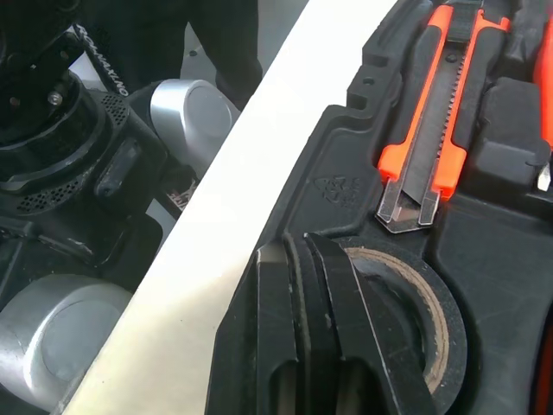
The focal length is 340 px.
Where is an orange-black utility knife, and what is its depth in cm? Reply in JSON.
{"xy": [458, 49], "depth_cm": 15.3}
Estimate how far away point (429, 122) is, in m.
0.129
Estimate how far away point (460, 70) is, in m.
0.143
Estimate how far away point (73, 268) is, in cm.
24.8
